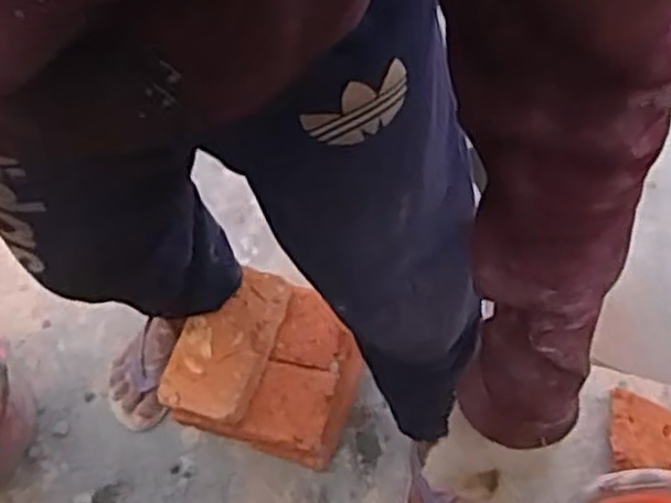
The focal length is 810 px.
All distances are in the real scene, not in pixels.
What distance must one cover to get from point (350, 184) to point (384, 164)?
2.7cm

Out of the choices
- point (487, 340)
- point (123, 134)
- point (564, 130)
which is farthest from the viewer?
point (487, 340)

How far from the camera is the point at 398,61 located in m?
0.47

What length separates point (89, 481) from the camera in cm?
114.4

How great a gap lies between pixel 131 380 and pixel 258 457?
0.680 feet

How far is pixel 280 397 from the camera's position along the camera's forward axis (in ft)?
3.42

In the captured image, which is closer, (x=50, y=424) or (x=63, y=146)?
(x=63, y=146)

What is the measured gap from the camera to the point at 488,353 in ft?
1.45

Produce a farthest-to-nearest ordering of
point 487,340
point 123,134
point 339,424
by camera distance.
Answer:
point 339,424
point 487,340
point 123,134

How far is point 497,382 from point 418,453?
0.64 meters

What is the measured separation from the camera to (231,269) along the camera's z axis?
102.4cm

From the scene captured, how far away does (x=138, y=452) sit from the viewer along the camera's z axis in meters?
1.15

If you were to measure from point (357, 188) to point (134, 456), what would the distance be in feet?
2.51

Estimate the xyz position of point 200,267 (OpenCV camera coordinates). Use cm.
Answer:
(-15.3, 1.7, 96.0)

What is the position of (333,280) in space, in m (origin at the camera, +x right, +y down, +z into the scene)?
(0.001, 0.021, 0.611)

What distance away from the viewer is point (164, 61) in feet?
1.14

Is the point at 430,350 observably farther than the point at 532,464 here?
Yes

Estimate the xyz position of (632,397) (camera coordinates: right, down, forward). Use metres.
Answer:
(0.391, 0.192, 1.024)

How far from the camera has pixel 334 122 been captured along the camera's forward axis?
473 mm

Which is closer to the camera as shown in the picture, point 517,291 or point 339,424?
point 517,291

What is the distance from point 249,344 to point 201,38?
0.72 metres

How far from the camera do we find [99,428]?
1.17 metres

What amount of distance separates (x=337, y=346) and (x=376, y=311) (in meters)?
0.45
